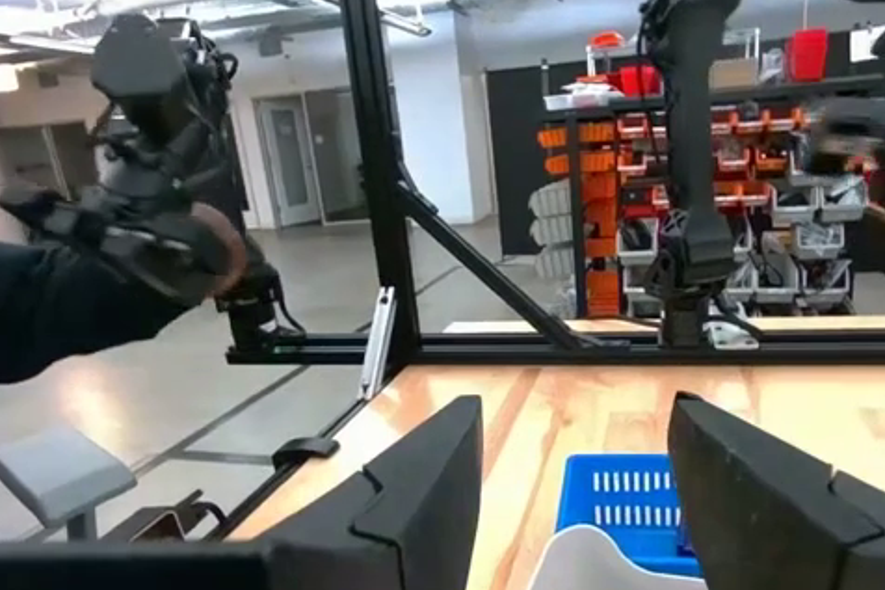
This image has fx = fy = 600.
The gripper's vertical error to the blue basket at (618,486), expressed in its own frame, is 20.0 cm down.
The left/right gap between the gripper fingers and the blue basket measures 6.0 cm to the right.
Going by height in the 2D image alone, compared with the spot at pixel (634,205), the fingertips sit lower.
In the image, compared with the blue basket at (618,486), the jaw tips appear higher.
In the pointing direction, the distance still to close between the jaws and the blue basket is 25.0 cm.
